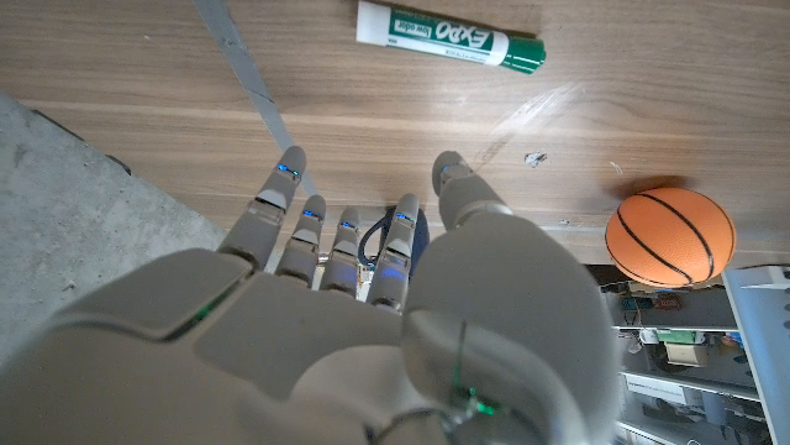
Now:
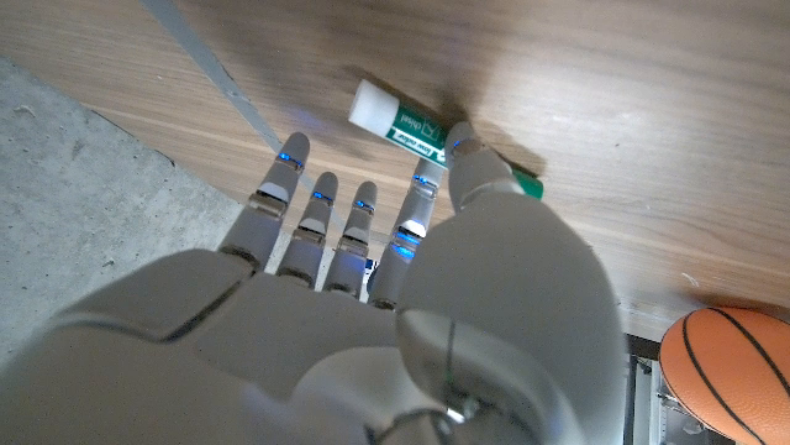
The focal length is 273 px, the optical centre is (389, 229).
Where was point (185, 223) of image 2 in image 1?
[148, 238]
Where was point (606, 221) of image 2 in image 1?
[555, 119]
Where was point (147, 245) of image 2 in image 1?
[110, 264]
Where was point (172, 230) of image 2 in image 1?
[134, 247]
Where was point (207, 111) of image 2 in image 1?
[194, 76]
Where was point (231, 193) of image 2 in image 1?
[194, 201]
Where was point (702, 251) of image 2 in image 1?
[622, 130]
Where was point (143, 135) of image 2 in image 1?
[98, 134]
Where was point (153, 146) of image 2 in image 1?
[107, 150]
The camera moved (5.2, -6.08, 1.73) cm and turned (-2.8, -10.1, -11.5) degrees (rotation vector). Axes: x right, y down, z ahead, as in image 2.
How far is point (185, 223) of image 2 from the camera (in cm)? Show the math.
Same point in image 1: (148, 238)
Lens distortion: small
With the camera's turn undone = (148, 238) rotated by (2.8, 10.1, 11.5) degrees = (226, 186)
Disparity in x = 226 - 185 = 41 px
Pixels from centre = 226 - 389 = -163 px
Depth = (focal length * move right - pixels from centre * move ahead) / disparity = (273 * 5.2 - (-163) * 1.73) / 41 = (1419.6 - (-281.99)) / 41 = 1701.59 / 41 = 41.5 cm
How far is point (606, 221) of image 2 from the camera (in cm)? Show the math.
Same point in image 1: (555, 119)
Lens distortion: small, but non-square pixels can throw off triangulation
Depth: about 19.0 cm
